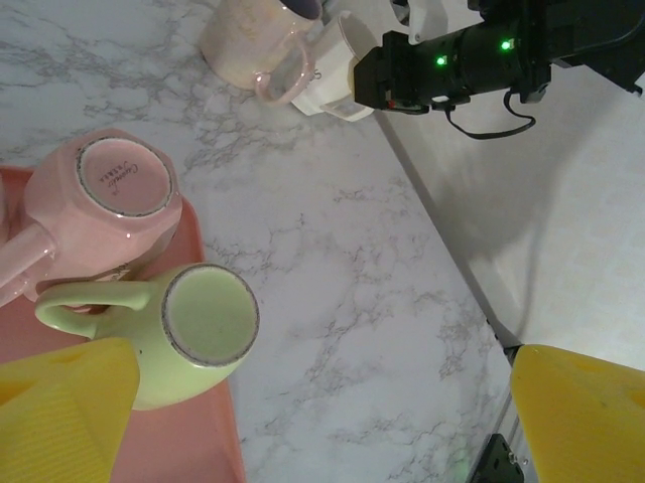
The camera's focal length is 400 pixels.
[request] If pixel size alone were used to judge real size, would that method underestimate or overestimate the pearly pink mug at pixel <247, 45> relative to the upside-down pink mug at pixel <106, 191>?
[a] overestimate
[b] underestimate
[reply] b
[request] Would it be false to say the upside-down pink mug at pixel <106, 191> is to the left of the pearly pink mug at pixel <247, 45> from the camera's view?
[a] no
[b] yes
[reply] a
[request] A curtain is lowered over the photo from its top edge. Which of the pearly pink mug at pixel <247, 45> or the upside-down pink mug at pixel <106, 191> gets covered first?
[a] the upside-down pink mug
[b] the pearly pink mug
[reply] b
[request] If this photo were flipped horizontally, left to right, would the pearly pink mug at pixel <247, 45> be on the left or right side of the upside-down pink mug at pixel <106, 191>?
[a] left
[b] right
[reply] a
